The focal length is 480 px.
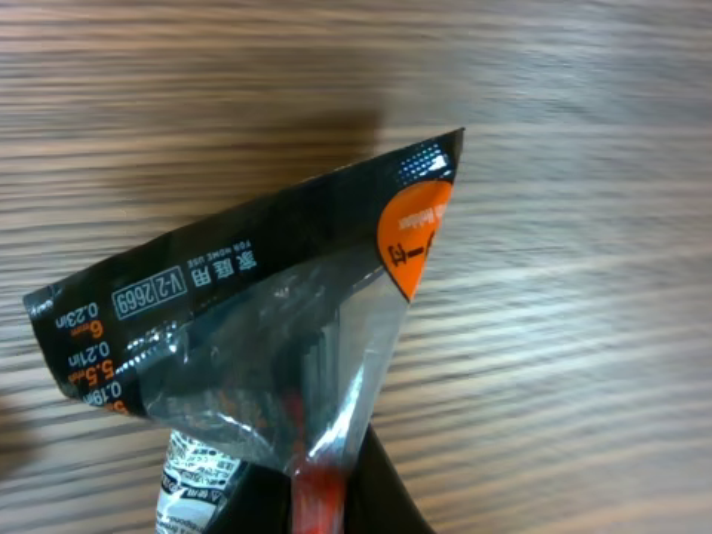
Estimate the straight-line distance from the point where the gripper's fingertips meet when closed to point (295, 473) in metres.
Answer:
0.024

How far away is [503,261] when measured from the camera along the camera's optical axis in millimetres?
117

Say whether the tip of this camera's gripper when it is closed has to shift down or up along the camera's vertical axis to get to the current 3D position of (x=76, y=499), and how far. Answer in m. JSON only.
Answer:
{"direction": "down", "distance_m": 0.023}

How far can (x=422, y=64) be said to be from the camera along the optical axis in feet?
0.301

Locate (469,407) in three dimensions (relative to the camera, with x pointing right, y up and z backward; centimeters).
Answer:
(3.1, -3.9, -13.6)

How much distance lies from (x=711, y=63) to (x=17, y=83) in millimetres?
137

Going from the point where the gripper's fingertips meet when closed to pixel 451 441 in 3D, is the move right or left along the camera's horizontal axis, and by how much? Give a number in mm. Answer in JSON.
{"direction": "right", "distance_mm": 34}

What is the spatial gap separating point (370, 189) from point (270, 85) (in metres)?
0.029

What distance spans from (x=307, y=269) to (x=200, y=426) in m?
0.029

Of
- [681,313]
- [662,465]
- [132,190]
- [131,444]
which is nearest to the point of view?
[132,190]

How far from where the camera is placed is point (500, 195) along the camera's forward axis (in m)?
0.109

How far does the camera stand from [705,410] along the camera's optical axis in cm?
16.6

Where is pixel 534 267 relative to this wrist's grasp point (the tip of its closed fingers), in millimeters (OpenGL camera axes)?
(50, 34, -26)

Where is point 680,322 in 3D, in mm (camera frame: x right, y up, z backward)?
(92, -16, -144)

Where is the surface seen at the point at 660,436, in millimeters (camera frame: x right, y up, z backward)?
(101, -57, -167)

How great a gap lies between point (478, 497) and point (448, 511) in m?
0.010

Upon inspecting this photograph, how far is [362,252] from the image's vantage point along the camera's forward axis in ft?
0.246

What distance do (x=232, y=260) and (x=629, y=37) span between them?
0.092m

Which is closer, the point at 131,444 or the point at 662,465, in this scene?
the point at 131,444

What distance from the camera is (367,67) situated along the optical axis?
8.9cm

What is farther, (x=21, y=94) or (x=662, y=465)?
(x=662, y=465)

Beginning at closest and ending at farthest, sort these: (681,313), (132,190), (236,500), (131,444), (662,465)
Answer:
(236,500) → (132,190) → (131,444) → (681,313) → (662,465)

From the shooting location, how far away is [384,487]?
0.217 feet

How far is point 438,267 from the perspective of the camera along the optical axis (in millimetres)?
113

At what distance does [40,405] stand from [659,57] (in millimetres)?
152

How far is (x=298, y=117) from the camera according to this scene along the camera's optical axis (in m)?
0.090

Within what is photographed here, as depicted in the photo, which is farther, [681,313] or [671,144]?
[681,313]
